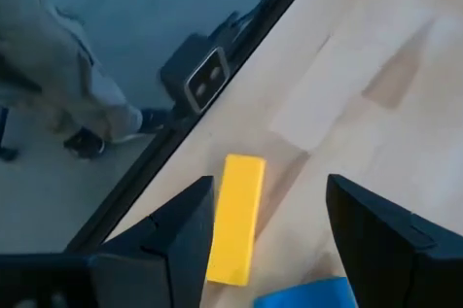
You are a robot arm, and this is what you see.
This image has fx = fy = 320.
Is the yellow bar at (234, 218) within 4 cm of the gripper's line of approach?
nope
